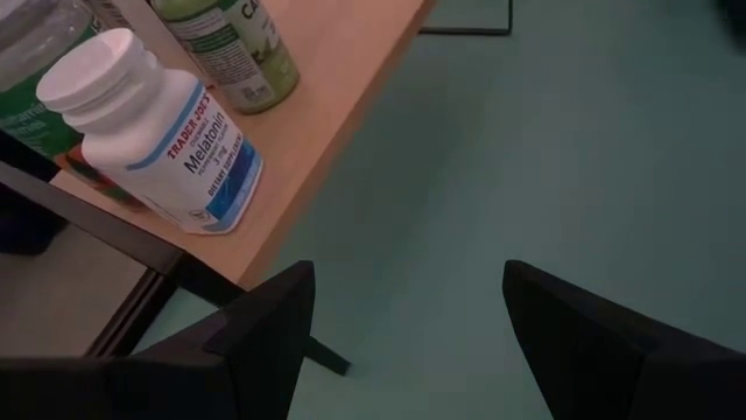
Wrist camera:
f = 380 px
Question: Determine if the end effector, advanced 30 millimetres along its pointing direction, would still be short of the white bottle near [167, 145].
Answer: Yes.

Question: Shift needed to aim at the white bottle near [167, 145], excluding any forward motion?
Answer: 89 millimetres left, 31 millimetres up.

